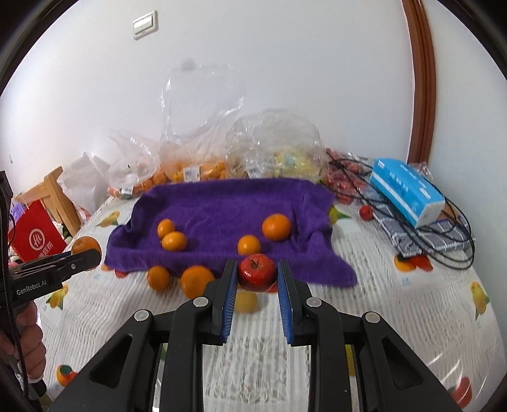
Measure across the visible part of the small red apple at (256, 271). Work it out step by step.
True span: about 2.3 cm
Opposite edges: (256, 253), (256, 292)
Apparent span = 292 - 253 = 39 px
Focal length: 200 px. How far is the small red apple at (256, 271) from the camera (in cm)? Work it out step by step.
Depth = focal length * true span / apparent span = 200 * 2.3 / 39 = 11.8 cm
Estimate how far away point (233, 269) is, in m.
0.107
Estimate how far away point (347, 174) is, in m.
0.373
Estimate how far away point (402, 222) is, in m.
0.272
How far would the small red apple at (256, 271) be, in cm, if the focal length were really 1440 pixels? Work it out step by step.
Depth = focal length * true span / apparent span = 1440 * 2.3 / 39 = 84.9 cm
